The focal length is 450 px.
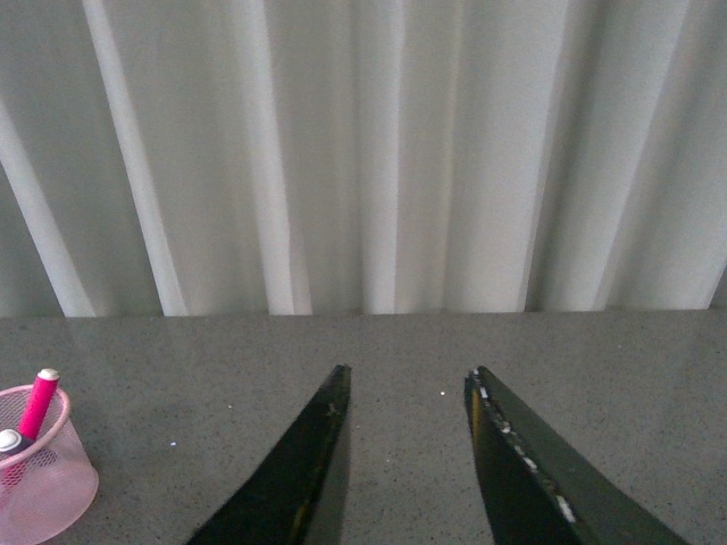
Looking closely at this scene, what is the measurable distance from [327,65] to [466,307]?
1.240ft

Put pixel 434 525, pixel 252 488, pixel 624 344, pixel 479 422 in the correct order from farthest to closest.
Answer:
pixel 624 344 > pixel 434 525 > pixel 479 422 > pixel 252 488

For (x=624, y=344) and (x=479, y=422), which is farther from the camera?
(x=624, y=344)

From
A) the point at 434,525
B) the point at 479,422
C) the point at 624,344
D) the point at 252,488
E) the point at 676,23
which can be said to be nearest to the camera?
the point at 252,488

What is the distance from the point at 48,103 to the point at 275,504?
2.084 ft

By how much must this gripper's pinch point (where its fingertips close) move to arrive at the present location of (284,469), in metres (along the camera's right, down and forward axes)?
(-0.020, 0.006, -0.032)

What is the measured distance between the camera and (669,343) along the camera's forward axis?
57.7cm

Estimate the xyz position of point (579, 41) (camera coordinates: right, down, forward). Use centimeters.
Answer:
(24.2, -26.6, 50.2)

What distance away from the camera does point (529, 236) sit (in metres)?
0.592

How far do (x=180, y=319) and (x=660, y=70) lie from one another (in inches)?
26.34

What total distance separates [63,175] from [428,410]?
53.2 centimetres

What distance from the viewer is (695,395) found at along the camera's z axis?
49.6 centimetres

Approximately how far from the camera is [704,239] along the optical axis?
0.596m

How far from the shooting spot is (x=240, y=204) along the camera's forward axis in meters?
0.612

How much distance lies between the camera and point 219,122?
0.554 metres

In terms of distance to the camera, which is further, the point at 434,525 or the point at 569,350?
the point at 569,350

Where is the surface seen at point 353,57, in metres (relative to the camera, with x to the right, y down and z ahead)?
(-0.011, -0.252, 0.513)

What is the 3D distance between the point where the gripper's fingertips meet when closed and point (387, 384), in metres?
0.428

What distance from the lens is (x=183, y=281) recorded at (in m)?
0.630

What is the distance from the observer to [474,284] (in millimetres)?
647

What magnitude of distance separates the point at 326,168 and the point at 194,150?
164 mm

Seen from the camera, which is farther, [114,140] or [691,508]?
[114,140]

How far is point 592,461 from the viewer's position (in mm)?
423

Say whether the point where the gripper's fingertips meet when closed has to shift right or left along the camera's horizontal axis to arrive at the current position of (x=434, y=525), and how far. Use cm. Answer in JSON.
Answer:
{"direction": "right", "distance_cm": 5.0}

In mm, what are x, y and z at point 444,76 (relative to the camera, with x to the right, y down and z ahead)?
(93, -233, 520)

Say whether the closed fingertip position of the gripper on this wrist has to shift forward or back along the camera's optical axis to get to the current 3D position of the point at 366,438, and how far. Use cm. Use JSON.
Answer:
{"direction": "forward", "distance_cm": 34.7}

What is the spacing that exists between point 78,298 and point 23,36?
33.4 centimetres
